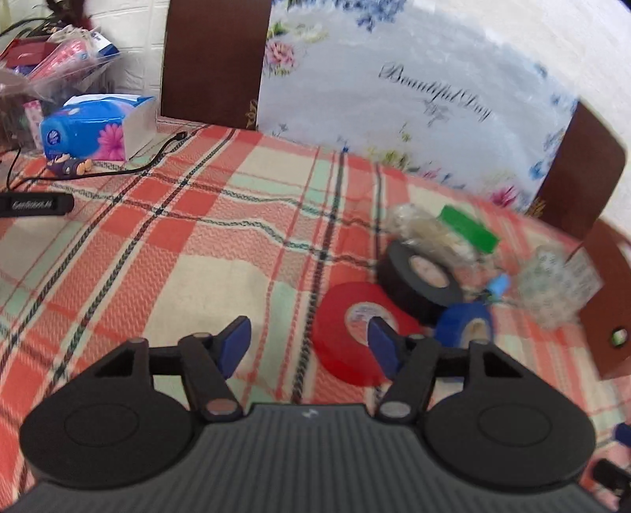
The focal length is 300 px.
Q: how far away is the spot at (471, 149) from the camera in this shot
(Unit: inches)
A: 14.5 inches.
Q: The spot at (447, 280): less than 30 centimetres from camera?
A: Yes.
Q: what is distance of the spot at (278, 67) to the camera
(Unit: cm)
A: 33.7 centimetres.
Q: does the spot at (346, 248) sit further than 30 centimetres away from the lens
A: No.
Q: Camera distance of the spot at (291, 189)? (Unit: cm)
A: 29.3 centimetres.
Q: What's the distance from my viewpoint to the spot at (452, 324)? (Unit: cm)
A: 17.1 centimetres.
